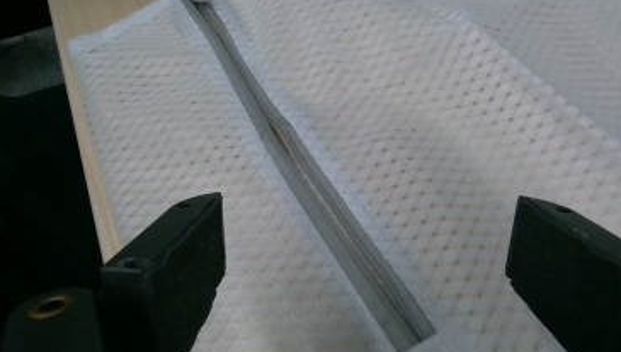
Q: How far is the zipper @ x=310, y=174 located from pixel x=613, y=254?
A: around 12 cm
Q: which one closer to camera, pixel x=50, y=160 or the zipper @ x=310, y=174?
A: the zipper @ x=310, y=174
Q: Which is the more faraway one, pixel x=613, y=254 or pixel x=39, y=106?
A: pixel x=39, y=106
